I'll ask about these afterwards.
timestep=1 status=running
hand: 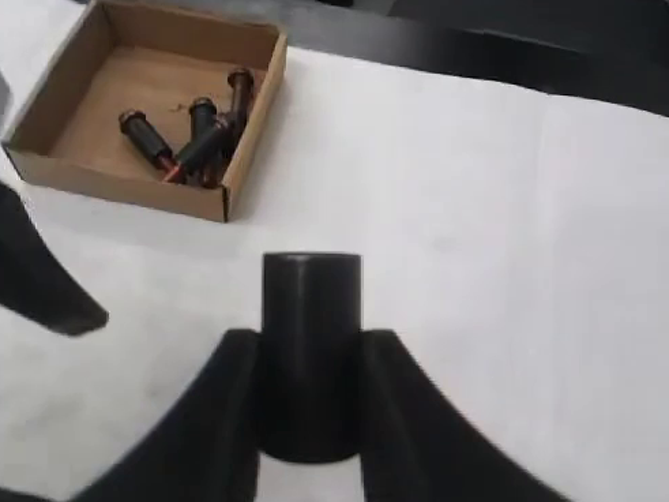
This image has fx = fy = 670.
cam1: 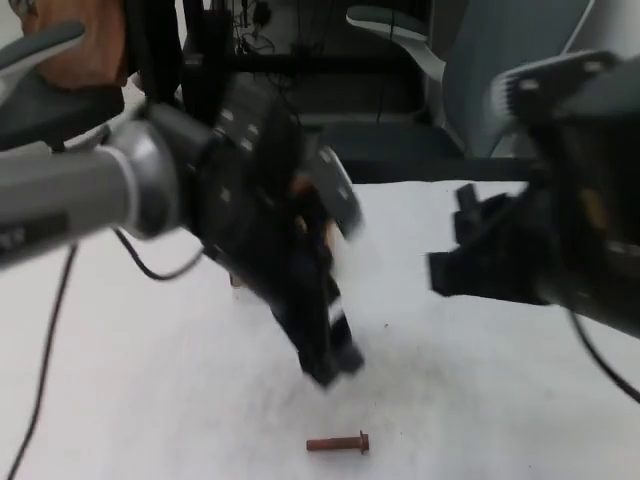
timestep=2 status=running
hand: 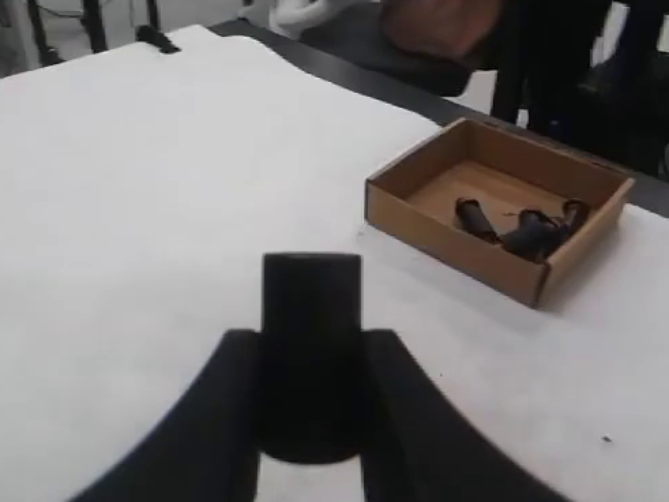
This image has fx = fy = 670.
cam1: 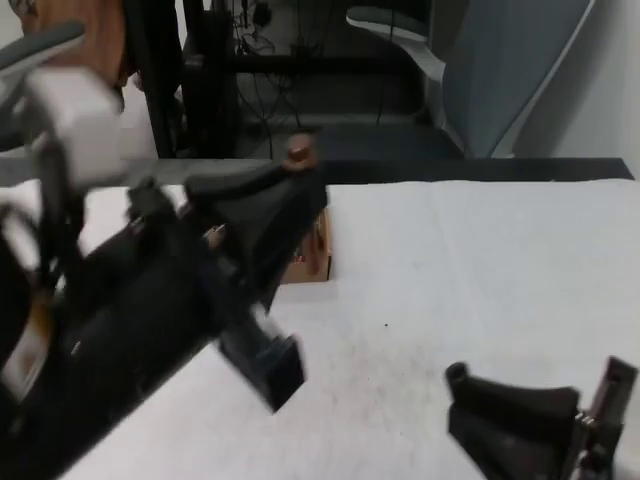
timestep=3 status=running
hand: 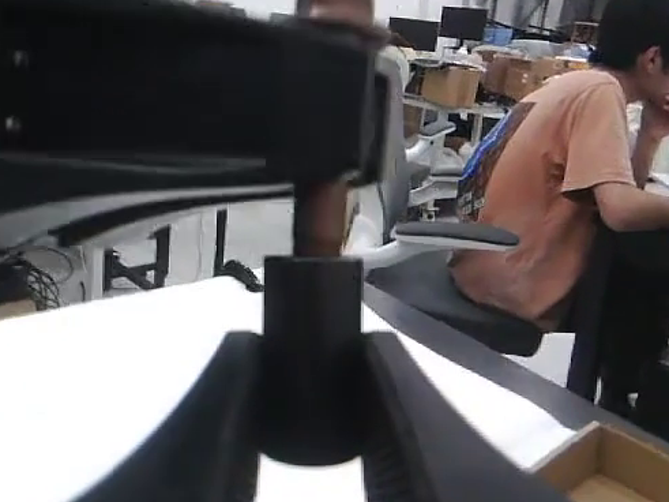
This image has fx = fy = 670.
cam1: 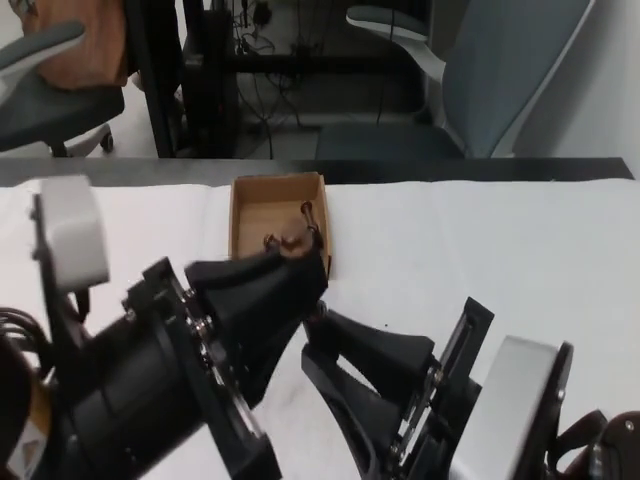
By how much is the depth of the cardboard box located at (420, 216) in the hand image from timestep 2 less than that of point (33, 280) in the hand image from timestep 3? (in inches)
64.1
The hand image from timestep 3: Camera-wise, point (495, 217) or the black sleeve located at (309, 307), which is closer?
black sleeve located at (309, 307)
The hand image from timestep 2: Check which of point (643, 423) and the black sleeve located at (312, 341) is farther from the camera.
point (643, 423)
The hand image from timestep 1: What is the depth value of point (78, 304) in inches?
10.5
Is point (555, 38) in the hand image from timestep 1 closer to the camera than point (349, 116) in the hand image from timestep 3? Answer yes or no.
No
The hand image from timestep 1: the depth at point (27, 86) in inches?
19.7
